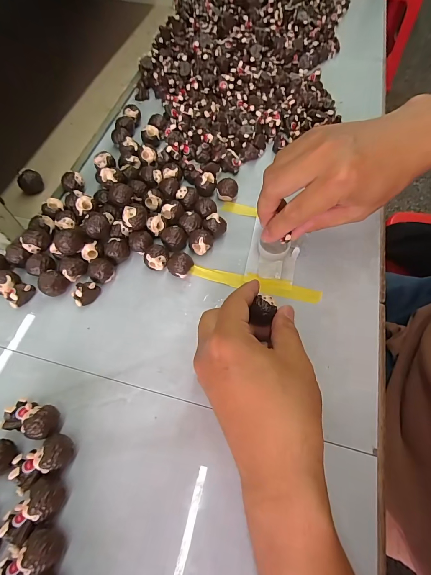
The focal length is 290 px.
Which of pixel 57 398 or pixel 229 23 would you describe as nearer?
pixel 57 398

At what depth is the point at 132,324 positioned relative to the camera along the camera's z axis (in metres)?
0.280

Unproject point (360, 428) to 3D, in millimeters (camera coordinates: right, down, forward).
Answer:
(120, 116, 243)

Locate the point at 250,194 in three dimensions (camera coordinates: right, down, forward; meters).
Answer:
(0.043, -0.113, 0.358)

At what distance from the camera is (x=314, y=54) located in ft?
1.527

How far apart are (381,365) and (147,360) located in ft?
0.700

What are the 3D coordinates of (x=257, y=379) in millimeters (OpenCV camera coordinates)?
(25, 56, 180)

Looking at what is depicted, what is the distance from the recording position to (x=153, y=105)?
0.441 metres

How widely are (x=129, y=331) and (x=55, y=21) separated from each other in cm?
71.8

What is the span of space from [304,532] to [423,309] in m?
0.353

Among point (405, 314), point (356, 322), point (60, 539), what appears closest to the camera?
point (60, 539)

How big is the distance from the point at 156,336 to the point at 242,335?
0.107 m

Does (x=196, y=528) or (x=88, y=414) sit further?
(x=88, y=414)

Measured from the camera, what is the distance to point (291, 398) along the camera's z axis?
17.5cm

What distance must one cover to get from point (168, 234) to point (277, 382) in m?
0.186

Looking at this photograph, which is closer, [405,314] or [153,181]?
[153,181]

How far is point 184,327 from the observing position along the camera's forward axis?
0.282 metres

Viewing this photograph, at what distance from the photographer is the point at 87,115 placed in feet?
1.344

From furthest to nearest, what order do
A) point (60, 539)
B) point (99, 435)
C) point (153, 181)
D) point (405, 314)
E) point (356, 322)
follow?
1. point (405, 314)
2. point (153, 181)
3. point (356, 322)
4. point (99, 435)
5. point (60, 539)

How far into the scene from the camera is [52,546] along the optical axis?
7.45 inches

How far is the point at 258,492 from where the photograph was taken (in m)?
0.162

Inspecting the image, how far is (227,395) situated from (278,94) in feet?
1.356

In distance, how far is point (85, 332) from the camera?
27.8 cm
